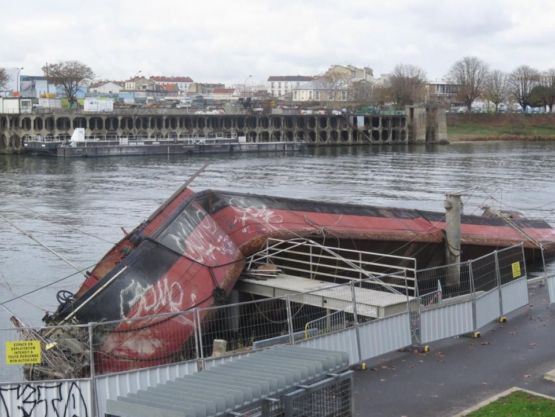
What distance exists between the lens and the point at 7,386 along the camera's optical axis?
11.0 m

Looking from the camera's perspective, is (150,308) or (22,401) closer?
(22,401)

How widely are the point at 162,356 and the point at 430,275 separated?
1032 centimetres

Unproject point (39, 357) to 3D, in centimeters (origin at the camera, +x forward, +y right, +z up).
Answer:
(1126, -352, -219)

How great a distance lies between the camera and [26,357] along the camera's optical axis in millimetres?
11333

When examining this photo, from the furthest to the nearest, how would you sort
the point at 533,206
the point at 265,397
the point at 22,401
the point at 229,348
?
the point at 533,206 > the point at 229,348 > the point at 22,401 > the point at 265,397

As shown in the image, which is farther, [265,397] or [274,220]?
[274,220]

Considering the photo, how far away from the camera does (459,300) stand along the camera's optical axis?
16371mm

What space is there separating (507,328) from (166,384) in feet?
33.7

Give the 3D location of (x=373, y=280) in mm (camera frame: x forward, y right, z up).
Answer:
(17069, 2152, -1597)

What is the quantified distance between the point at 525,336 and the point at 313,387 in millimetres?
8593

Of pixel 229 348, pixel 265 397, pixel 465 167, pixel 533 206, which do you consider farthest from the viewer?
pixel 465 167

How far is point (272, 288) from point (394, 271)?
622 cm

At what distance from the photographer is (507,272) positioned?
19.5 meters

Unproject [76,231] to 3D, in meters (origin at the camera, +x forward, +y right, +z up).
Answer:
(37.84, -9.97, -1.16)

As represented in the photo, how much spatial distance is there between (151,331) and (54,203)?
34.7 metres

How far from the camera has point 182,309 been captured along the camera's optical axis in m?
18.1

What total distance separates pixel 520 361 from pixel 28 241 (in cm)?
2666

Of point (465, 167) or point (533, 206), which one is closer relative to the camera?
point (533, 206)

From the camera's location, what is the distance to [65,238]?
36.2 metres

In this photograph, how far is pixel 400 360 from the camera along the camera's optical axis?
14226 mm

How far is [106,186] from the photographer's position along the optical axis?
59491mm

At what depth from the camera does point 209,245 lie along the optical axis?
20.1 m
